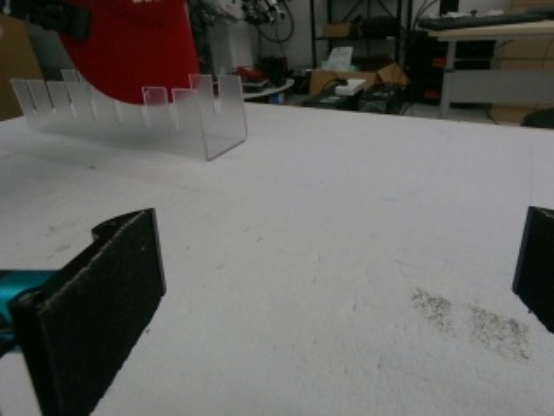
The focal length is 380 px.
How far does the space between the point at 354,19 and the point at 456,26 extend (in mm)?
2009

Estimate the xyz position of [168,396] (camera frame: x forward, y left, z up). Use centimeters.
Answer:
(15.0, 4.2, -7.4)

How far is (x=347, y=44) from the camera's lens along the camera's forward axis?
3.25m

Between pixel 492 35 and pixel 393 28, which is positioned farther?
pixel 393 28

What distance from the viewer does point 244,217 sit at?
0.867ft

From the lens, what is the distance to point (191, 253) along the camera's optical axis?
0.761 feet

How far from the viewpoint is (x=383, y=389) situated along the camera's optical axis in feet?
0.47

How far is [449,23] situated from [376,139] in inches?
47.95

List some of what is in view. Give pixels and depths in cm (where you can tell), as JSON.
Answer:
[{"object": "hat", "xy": [139, 44], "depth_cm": 35.2}, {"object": "clear rack", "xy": [139, 117]}]

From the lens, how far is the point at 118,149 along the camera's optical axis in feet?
1.35

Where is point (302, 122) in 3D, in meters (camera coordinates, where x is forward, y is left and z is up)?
(0.443, -0.030, 0.101)

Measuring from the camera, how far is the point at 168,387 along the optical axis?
0.503ft

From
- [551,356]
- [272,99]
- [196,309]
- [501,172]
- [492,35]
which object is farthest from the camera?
[272,99]

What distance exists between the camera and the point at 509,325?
6.35 inches

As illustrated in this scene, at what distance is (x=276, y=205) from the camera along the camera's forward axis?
27.5 cm

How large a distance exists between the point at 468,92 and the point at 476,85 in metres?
0.05

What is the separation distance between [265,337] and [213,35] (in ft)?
10.87
